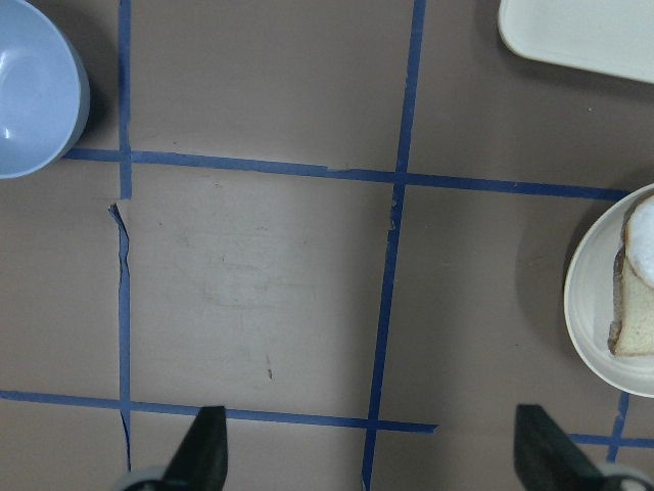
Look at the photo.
### How long is a straight line from the fingertips to the bread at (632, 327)? (in inches) A rough figure will do. Answer in JSON.
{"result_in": 14}

